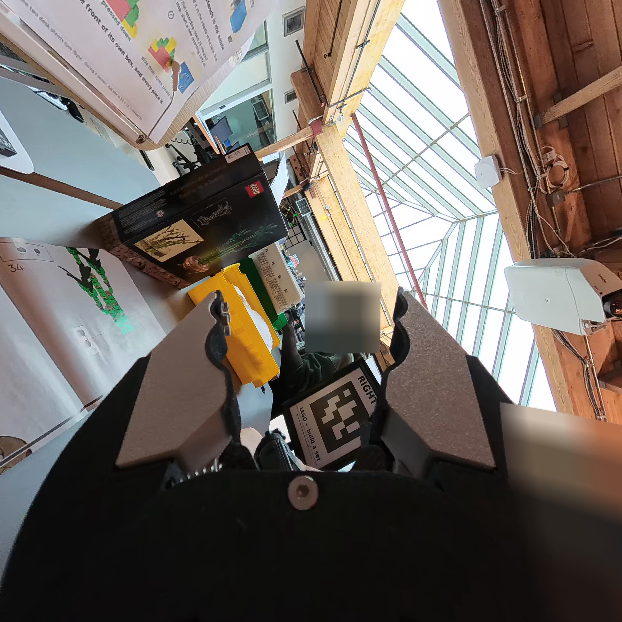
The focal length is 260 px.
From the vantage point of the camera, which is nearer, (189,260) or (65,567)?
(65,567)

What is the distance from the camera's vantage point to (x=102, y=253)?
37.7 cm

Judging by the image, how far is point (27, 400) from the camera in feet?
0.672

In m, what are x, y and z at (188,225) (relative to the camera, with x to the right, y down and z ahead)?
(-0.194, -0.135, 0.413)

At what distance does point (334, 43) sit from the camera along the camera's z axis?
4813 millimetres

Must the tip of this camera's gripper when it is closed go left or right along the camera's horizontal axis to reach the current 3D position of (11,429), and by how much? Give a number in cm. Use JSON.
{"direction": "left", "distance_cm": 21.6}

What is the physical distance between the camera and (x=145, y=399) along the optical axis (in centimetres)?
7.3

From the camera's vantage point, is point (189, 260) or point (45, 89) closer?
point (45, 89)

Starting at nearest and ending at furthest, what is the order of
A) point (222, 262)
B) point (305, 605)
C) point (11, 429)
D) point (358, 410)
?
point (305, 605)
point (11, 429)
point (222, 262)
point (358, 410)

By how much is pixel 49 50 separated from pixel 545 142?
10.230 feet

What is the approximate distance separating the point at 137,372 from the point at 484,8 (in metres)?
3.177

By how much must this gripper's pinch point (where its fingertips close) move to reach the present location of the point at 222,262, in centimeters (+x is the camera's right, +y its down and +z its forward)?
(-18.5, -8.7, 39.2)

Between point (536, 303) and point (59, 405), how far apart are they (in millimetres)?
2777

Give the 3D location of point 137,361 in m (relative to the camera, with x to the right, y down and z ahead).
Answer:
(-0.057, 0.017, 0.086)

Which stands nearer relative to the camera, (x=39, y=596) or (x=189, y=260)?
(x=39, y=596)

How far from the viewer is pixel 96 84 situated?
241 mm

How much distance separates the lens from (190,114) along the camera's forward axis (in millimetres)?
371

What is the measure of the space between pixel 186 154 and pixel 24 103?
4.746 m

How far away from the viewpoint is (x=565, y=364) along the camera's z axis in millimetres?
2550

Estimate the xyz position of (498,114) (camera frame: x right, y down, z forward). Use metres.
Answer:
(1.497, -1.572, 2.089)

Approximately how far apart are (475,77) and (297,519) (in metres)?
3.062

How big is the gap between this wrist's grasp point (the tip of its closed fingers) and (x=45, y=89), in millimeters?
376

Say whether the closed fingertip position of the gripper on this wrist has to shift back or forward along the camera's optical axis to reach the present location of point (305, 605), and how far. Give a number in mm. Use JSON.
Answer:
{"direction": "back", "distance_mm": 115}

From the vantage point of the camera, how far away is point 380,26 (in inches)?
156.31

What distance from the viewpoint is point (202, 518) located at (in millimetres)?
47

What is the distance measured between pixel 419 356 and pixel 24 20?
0.327 metres

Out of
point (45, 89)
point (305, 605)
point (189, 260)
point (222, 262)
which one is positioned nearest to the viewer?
point (305, 605)
